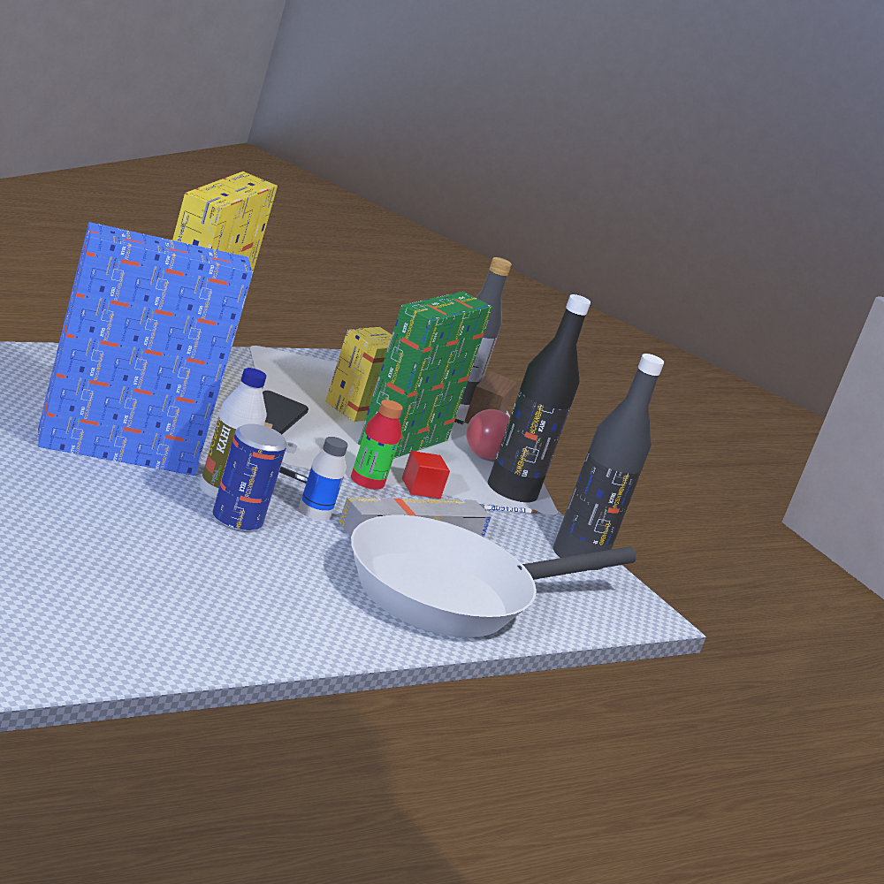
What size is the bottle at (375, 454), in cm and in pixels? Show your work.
Real size: about 12.5 cm
Endpoints: (365, 487), (392, 401)
Apparent size = sqrt((392 - 365)^2 + (487 - 401)^2) = 90 px
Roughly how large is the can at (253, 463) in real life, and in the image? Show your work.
Real size: about 13.4 cm
Endpoints: (234, 530), (264, 426)
Apparent size = sqrt((264 - 234)^2 + (530 - 426)^2) = 108 px
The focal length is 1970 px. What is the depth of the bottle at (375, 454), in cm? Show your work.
Distance = focal length * real size / apparent size = 1970 * 12.5 / 90 = 273.6 cm
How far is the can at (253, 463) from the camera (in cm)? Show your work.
Distance = focal length * real size / apparent size = 1970 * 13.4 / 108 = 244.4 cm
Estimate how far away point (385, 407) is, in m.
2.637
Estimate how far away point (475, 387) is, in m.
3.048
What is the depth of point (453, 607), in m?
2.428
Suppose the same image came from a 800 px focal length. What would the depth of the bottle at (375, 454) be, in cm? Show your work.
Distance = focal length * real size / apparent size = 800 * 12.5 / 90 = 111.1 cm
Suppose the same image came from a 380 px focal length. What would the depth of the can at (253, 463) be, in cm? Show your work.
Distance = focal length * real size / apparent size = 380 * 13.4 / 108 = 47.1 cm
